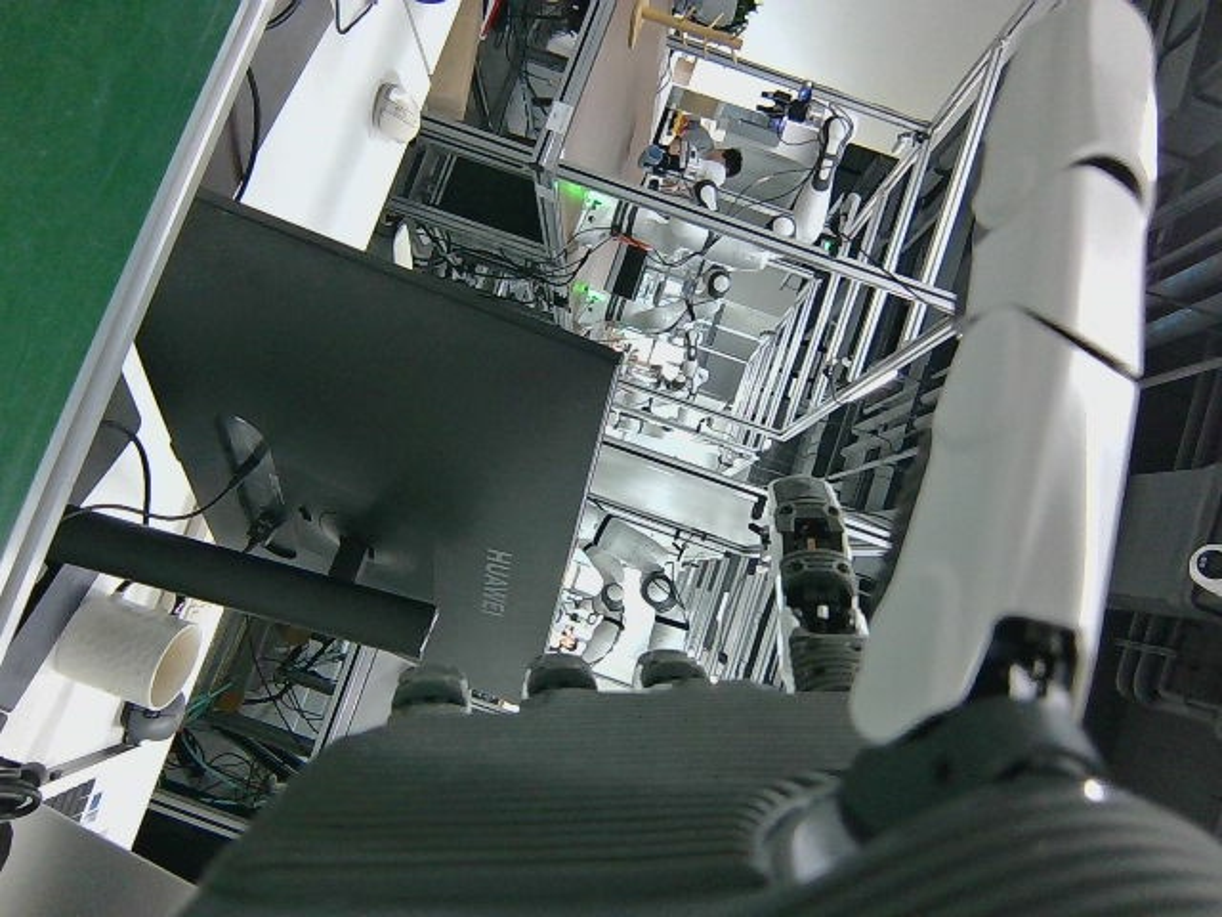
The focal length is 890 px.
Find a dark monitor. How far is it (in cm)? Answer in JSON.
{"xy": [426, 419], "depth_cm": 54.2}
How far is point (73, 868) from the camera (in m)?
0.737
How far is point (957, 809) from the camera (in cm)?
6.5
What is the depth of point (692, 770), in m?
0.085
